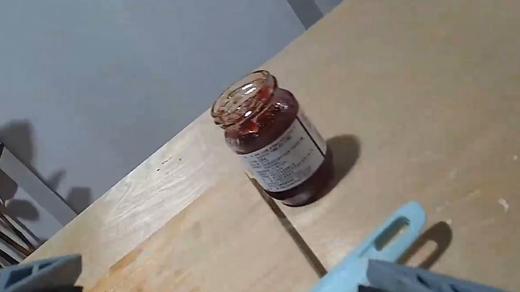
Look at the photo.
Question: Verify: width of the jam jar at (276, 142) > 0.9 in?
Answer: yep

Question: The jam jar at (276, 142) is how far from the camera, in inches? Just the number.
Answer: 10.9

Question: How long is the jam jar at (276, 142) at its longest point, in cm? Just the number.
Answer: 9.9

